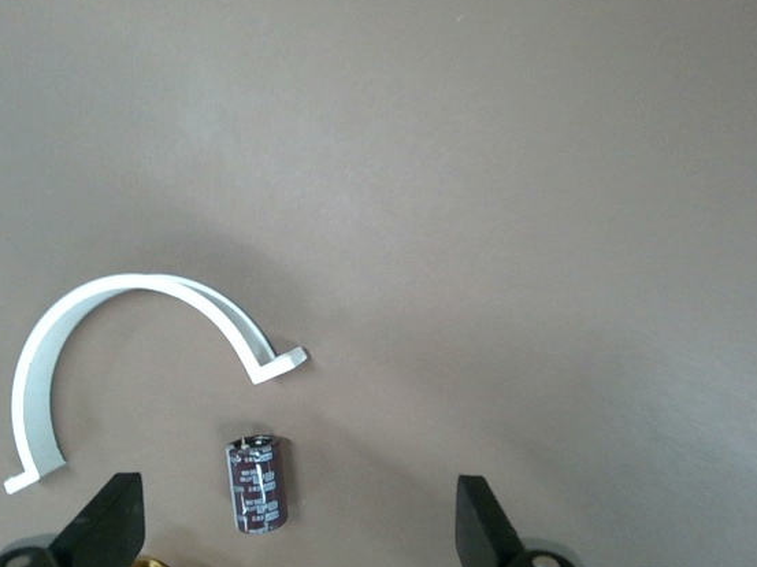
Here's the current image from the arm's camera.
Prompt: how far from the small dark cylindrical capacitor are the gripper tips right now
Options: 23.3 centimeters | 12.9 centimeters
Response: 12.9 centimeters

Prompt: distance from camera to the white curved plastic clip?
Options: 15.4 centimeters | 31.4 centimeters
Response: 31.4 centimeters

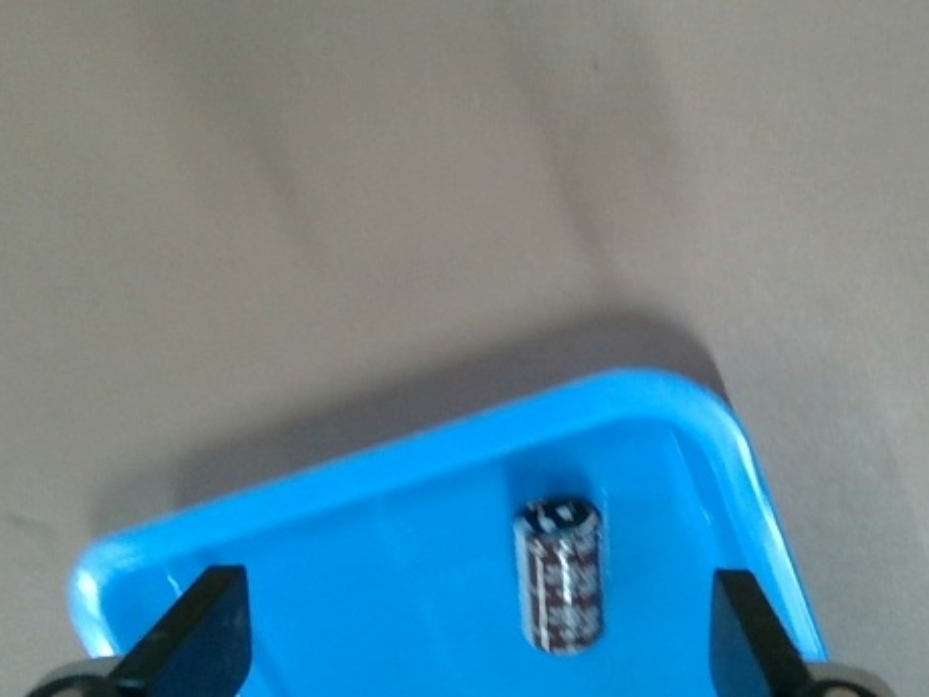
Prompt: how far from the dark capacitor are the gripper tips right now
Options: 18.9 centimeters | 10.3 centimeters
Response: 10.3 centimeters

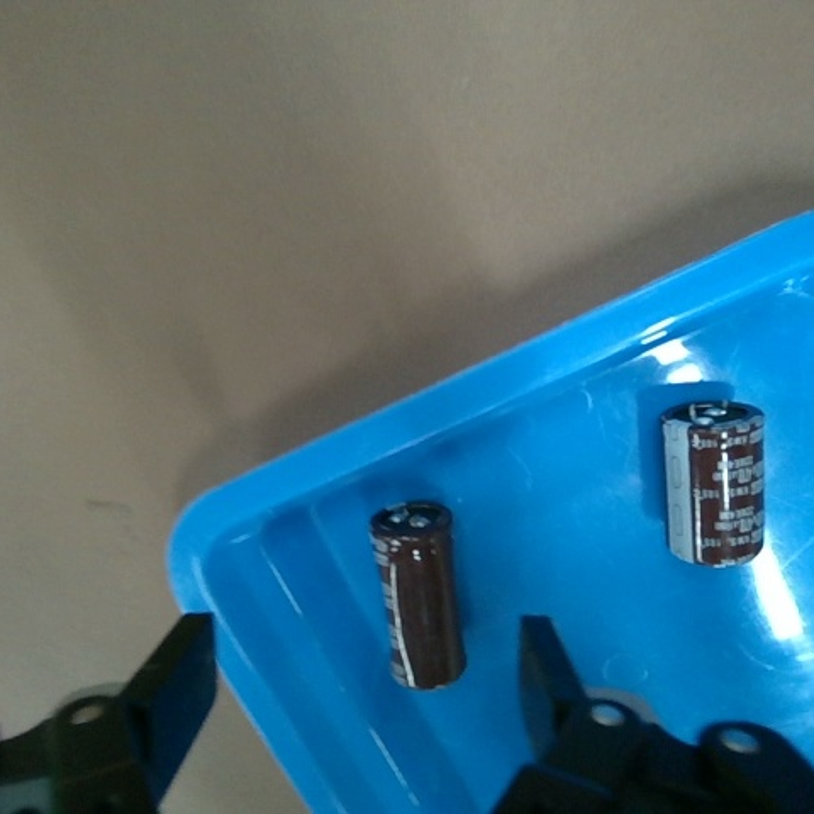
Prompt: how far from the electrolytic capacitor @ [421, 592] are the gripper tips right now
Options: 3.9 centimeters | 1.7 centimeters | 2.6 centimeters | 5.9 centimeters
Response: 5.9 centimeters

